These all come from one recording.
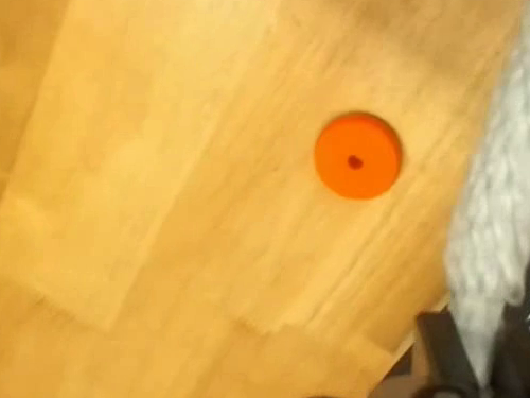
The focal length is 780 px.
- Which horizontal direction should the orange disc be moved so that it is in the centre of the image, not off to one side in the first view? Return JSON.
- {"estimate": "left"}
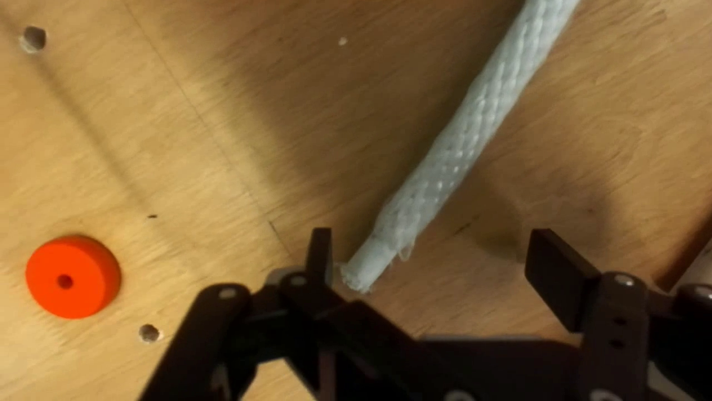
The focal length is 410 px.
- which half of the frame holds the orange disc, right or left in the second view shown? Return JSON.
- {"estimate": "left"}
